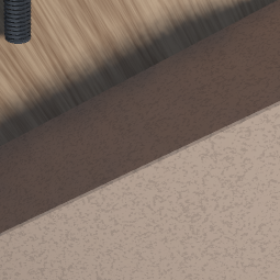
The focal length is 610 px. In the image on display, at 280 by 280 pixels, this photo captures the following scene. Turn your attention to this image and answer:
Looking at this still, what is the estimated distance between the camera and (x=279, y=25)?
25.1 cm

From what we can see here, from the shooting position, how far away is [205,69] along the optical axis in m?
0.256

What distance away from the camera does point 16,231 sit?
9.54 inches

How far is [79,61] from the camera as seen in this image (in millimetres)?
281

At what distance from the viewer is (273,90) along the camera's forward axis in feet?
0.724

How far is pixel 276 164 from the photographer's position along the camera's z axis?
0.229 m

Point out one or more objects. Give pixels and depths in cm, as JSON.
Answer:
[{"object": "box", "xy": [213, 216], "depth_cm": 24.2}]
